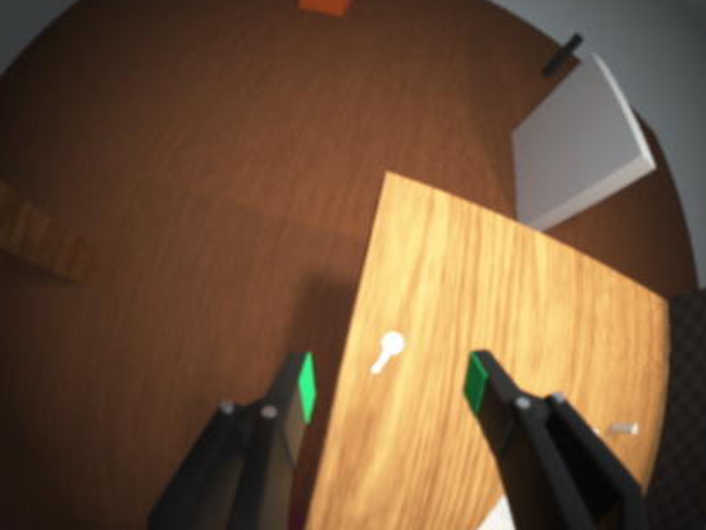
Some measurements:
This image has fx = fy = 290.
depth to the key at (388, 349) (metres): 0.35
real distance the key at (388, 349) to the cylinder at (624, 427) (metres): 0.57
3D dist the spot at (358, 192) to the spot at (640, 374) (metres): 1.17
depth order the cylinder at (624, 427) vs the spot at (180, 16) - farther: spot at (180, 16)
the spot at (369, 505) camera depth (metres): 0.29
depth to the spot at (209, 177) (metres): 1.07
how much farther the spot at (358, 192) is than the spot at (203, 263) (metres): 0.19
